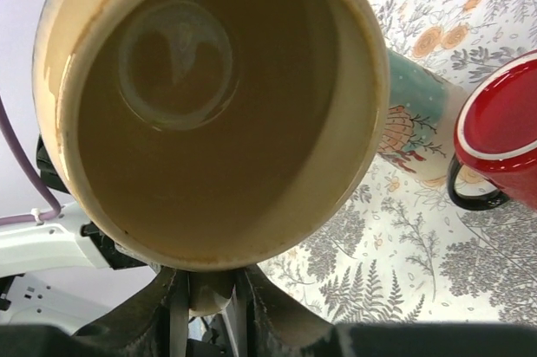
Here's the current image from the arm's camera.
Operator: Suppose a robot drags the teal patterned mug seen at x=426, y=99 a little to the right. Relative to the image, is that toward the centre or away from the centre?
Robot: Away from the centre
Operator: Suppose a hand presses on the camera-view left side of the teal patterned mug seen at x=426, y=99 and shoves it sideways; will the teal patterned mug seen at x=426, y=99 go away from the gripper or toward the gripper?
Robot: Away from the gripper
